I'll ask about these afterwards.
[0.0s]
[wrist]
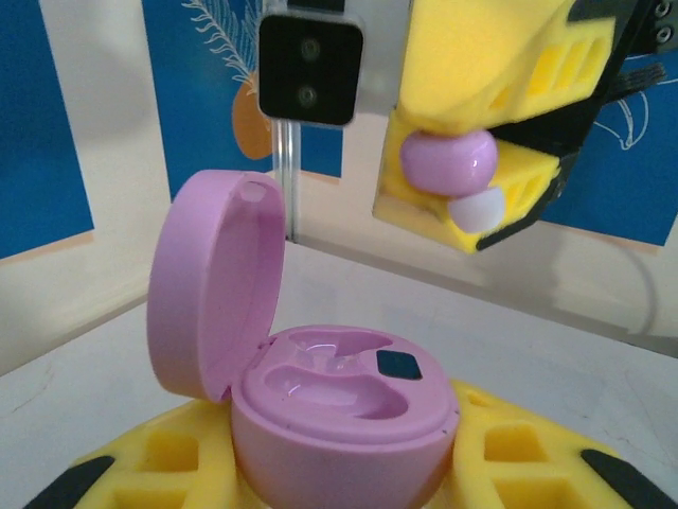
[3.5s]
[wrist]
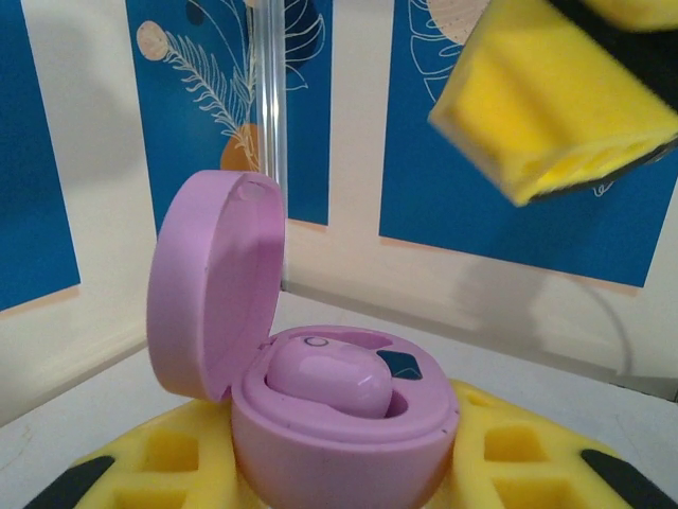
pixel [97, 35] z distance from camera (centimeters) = 51
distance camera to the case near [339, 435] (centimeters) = 6
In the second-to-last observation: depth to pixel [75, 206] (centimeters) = 53
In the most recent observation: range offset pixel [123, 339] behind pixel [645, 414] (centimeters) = 10
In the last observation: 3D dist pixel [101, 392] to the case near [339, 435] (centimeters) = 59
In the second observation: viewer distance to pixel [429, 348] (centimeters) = 65
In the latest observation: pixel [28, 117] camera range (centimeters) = 46
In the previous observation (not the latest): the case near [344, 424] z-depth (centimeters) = 6
